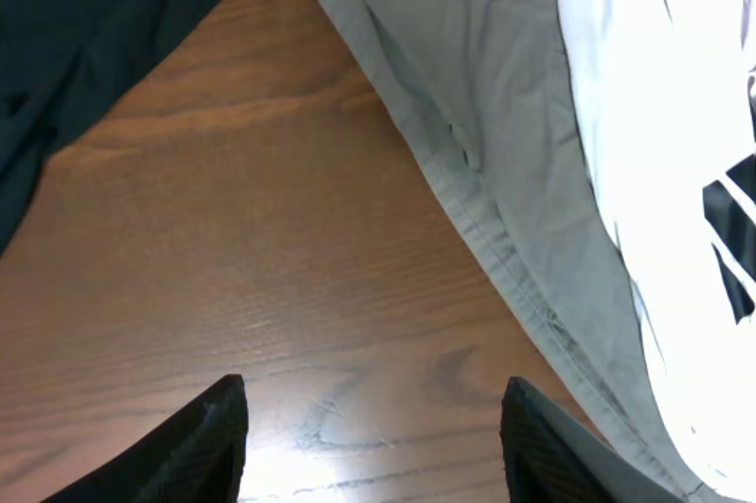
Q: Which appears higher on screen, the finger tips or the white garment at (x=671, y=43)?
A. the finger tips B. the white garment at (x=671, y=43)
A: B
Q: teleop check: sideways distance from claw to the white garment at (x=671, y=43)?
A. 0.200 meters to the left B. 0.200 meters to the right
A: B
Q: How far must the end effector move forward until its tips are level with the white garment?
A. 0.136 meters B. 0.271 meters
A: B
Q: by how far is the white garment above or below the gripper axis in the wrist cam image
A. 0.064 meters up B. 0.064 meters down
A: A
